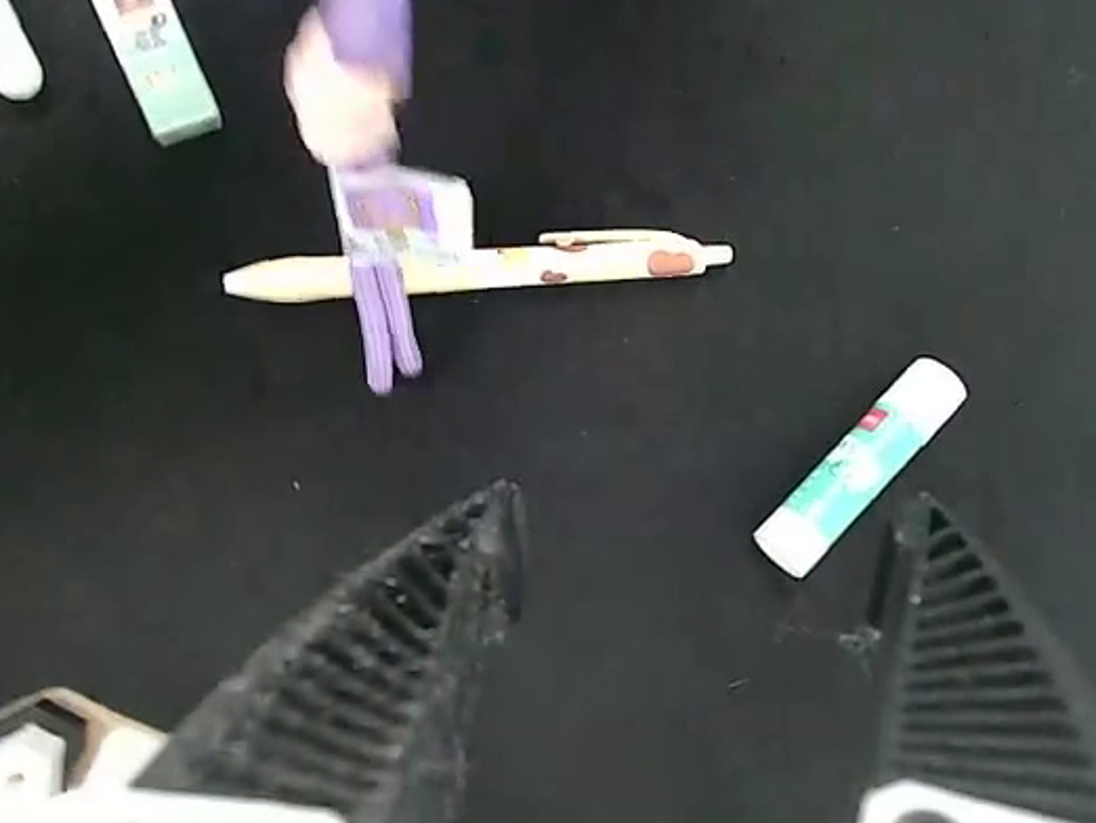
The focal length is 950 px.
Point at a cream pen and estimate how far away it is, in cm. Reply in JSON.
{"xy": [542, 269], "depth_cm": 27.8}
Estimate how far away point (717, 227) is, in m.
0.301
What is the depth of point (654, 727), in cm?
30.0
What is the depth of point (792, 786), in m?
0.315
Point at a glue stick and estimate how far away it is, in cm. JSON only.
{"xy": [855, 467], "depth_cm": 30.8}
